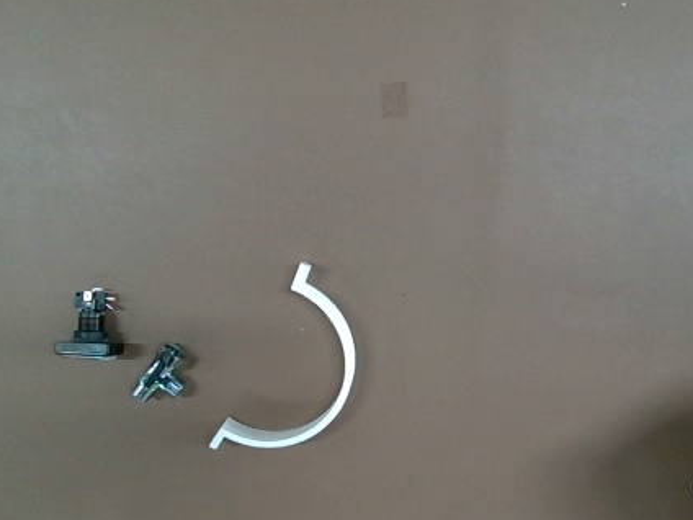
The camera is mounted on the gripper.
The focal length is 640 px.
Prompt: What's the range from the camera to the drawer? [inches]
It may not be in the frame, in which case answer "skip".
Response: skip

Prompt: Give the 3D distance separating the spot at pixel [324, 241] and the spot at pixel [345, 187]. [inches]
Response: 2.1

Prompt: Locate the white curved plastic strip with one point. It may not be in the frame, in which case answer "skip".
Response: [348, 357]

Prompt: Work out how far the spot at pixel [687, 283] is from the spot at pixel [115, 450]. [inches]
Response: 22.2

